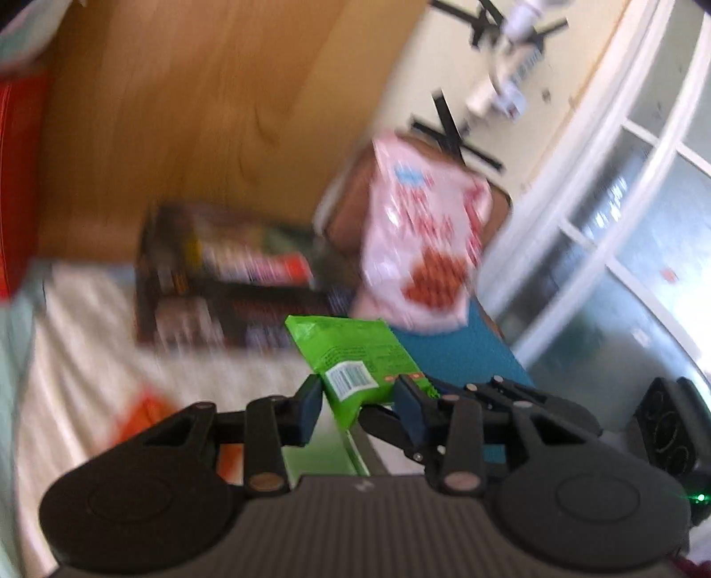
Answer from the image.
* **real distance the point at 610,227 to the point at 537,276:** 20.2cm
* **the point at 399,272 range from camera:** 39.1cm
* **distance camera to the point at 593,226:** 52.4cm
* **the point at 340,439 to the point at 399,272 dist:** 21.9cm
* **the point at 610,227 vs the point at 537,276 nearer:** the point at 610,227
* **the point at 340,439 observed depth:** 23.4cm
